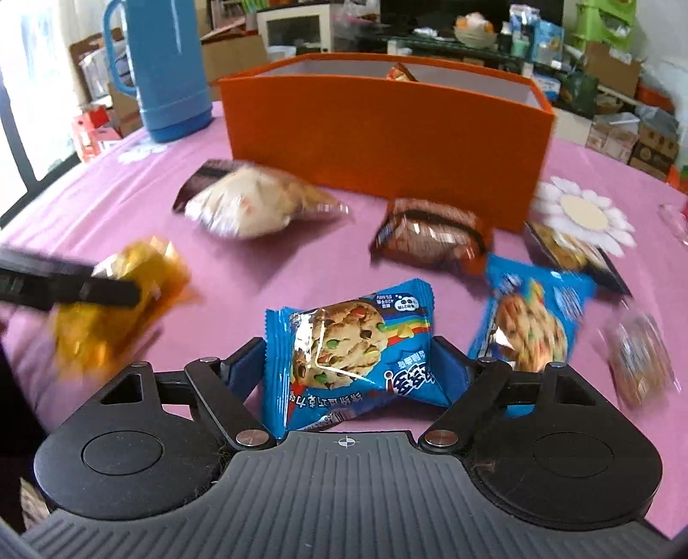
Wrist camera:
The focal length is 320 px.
So how far away from us is the blue cookie packet at pixel x=344, y=344 in this picture? (in centimetres) Digits only.
11.8

What's the distance from my viewpoint to the spot at pixel x=199, y=73? (in centimetres) Digits only.
40.4

what is distance of the spot at pixel x=271, y=296 to the camera
(in centimetres) Digits only.
19.4

Tell me the distance from the camera to the spot at pixel x=160, y=264. (in centimetres) Digits only.
17.5

In terms of distance from the camera, does the spot at pixel x=167, y=352 exceed the spot at pixel x=451, y=425?
Yes

